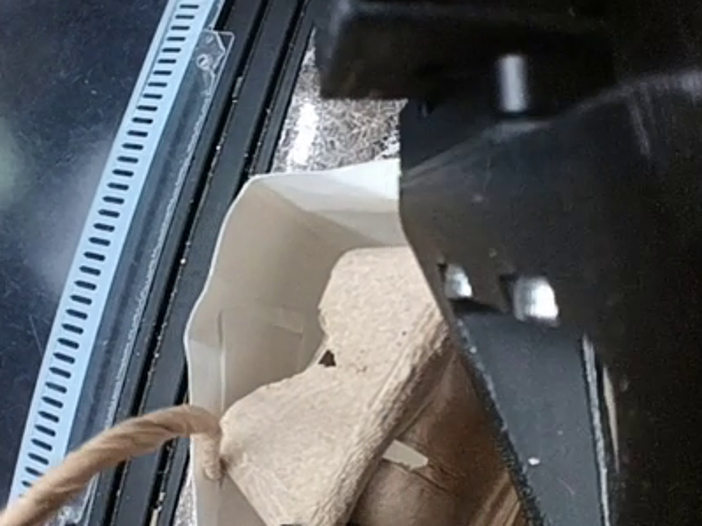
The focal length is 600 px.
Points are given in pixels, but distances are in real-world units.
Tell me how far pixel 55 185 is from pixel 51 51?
134 mm

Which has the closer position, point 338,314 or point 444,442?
point 338,314

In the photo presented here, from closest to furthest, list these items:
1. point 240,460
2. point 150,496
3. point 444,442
point 240,460
point 444,442
point 150,496

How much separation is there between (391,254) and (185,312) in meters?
0.298

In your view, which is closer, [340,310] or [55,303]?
[340,310]

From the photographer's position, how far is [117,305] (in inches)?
15.55

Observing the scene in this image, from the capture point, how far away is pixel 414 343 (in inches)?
3.68

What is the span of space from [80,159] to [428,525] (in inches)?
15.39

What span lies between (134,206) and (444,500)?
33.4 centimetres

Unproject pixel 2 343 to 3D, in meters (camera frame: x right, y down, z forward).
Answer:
(-0.259, 0.063, 0.396)

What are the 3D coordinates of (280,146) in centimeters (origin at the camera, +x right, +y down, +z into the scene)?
(-4.9, -8.1, 41.5)

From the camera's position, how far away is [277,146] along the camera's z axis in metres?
0.416

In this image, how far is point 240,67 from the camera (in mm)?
436

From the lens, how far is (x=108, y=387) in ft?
1.249

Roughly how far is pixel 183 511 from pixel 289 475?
1.000 ft

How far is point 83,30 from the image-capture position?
0.461m

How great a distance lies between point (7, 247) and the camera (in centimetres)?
41.5

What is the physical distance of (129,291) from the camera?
15.62 inches

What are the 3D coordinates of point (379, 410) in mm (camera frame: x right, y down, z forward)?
(4, 22, 89)

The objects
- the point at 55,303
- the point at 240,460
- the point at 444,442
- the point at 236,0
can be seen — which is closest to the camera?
the point at 240,460

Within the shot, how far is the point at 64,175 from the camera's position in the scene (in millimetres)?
425

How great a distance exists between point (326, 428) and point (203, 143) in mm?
355

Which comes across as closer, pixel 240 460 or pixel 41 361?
pixel 240 460
